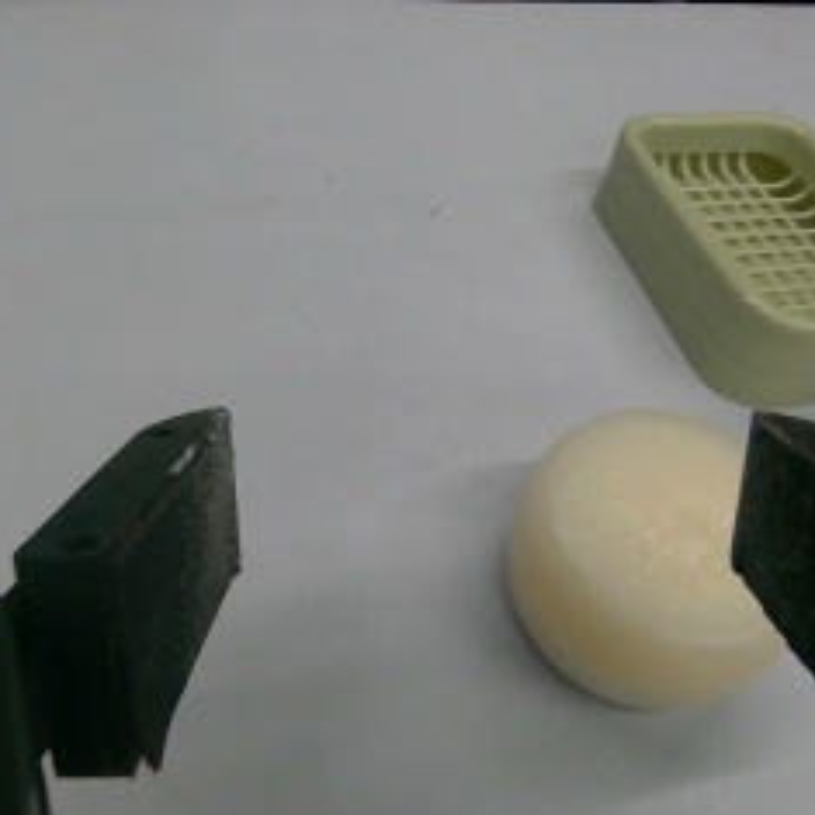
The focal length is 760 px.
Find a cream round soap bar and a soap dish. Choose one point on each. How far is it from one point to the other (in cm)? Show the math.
Cream round soap bar: at (643, 615), depth ≈ 14.9 cm
Soap dish: at (754, 199), depth ≈ 28.5 cm
Offset across the image ≈ 14.8 cm
Depth offset = 28.5 - 14.9 = 13.6 cm
Total distance = √(offset across the image² + depth offset²) = √(14.8² + 13.6²) = 20.1 cm
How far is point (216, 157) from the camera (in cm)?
29.2
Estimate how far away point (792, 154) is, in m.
0.293
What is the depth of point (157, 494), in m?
0.078
